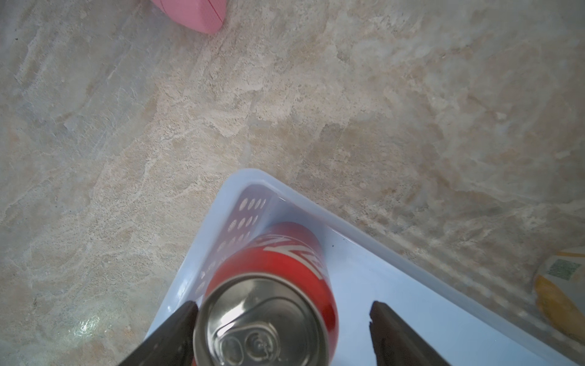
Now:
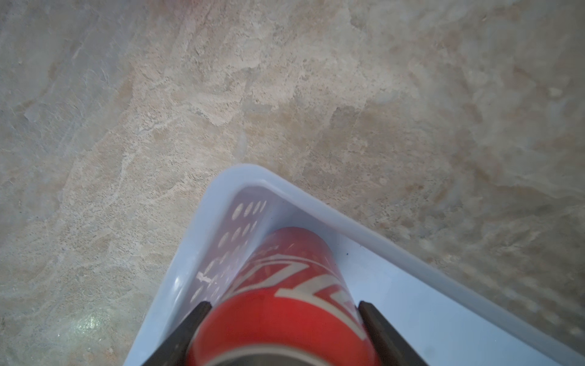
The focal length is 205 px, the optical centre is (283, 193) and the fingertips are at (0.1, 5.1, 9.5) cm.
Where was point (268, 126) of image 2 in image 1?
[269, 138]
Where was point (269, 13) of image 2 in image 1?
[271, 47]
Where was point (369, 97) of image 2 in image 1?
[352, 116]
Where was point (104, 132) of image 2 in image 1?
[131, 140]
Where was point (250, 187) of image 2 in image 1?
[254, 185]
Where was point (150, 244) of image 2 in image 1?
[166, 235]
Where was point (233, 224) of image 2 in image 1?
[240, 214]
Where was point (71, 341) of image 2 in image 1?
[94, 319]
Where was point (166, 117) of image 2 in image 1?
[184, 129]
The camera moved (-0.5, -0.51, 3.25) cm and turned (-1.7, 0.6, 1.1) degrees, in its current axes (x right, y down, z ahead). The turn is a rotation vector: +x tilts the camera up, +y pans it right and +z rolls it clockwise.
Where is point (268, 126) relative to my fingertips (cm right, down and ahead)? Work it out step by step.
In image 1: (269, 138)
Lens distortion: small
With the camera's turn undone = (269, 138) rotated by (1.7, -0.6, -1.1) degrees = (266, 132)
Disparity in y = 132 - 126 = 6 px, too small to triangulate
Estimated depth: about 16.7 cm
Right of the camera: about -1.2 cm
Down from the camera: about -5.1 cm
From the fingertips = (right, down, depth) - fingertips = (-1.2, -5.1, 16.7) - (0.1, 5.1, 9.5) = (-1.3, -10.2, 7.2) cm
Would closing now pinch that exact spot? no
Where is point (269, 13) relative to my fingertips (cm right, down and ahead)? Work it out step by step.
In image 1: (271, 47)
Lens distortion: small
With the camera's turn undone = (271, 47) rotated by (1.7, -0.6, -1.1) degrees = (266, 38)
Disparity in y = 38 - 13 = 25 px
Pixels from centre = 38 - 193 = -155 px
Depth = (focal length * move down - pixels from centre * move ahead) / disparity = (205 * (-0.51) - (-155) * 3.25) / 25 = (-104.55 - (-503.75)) / 25 = 399.2 / 25 = 16.0 cm
Right of the camera: about -1.1 cm
Down from the camera: about -13.1 cm
From the fingertips = (right, down, depth) - fingertips = (-1.1, -13.1, 16.0) - (0.1, 5.1, 9.5) = (-1.2, -18.2, 6.5) cm
Would closing now pinch that exact spot? no
